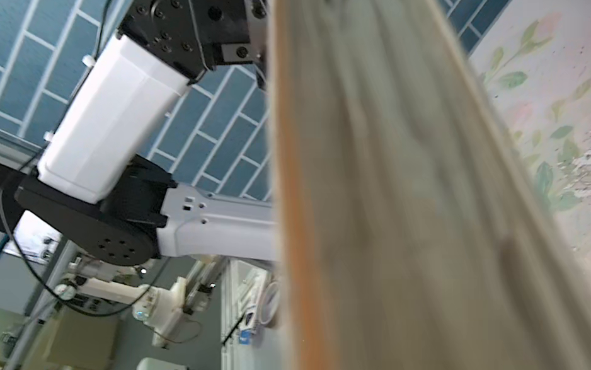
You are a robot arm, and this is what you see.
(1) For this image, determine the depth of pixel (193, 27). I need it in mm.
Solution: Roughly 293mm.
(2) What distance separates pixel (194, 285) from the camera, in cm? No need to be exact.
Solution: Roughly 133cm.
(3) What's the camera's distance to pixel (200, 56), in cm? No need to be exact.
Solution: Roughly 29cm.
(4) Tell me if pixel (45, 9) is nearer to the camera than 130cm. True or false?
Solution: True.
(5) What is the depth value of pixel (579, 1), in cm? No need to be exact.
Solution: Roughly 52cm.
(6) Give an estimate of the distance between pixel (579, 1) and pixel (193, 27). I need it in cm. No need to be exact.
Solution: Roughly 51cm.
